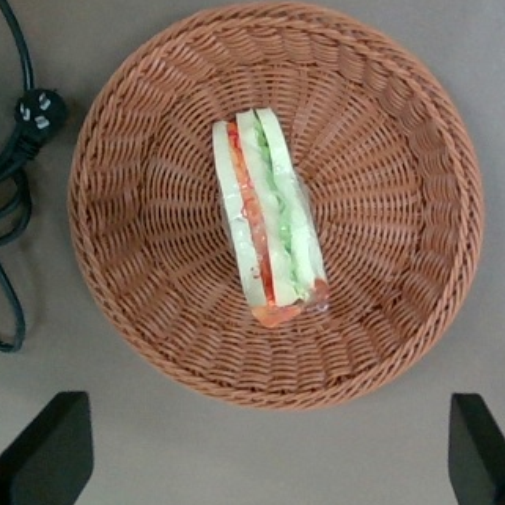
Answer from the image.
lens-to-reddish-brown wicker basket distance	0.456 metres.
lens-to-sandwich distance	0.388 metres.
the reddish-brown wicker basket width	0.290 metres.
